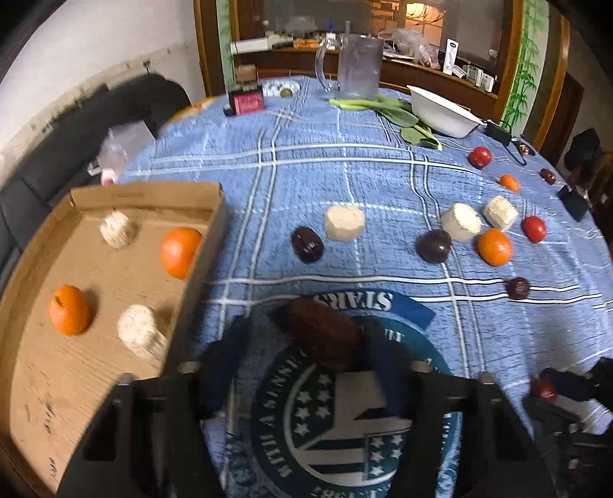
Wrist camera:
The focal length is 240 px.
### Identify whichever of the spot at [189, 320] and the cardboard box at [146, 194] lies farther from the camera.
I'd go with the cardboard box at [146, 194].

### Identify whichever of the brown date at [322, 337] and the spot at [318, 254] lies farther from the camera.
I'd go with the spot at [318, 254].

### Identify whichever of the spot at [402, 220] and the spot at [273, 83] lies farther from the camera.
I'd go with the spot at [273, 83].

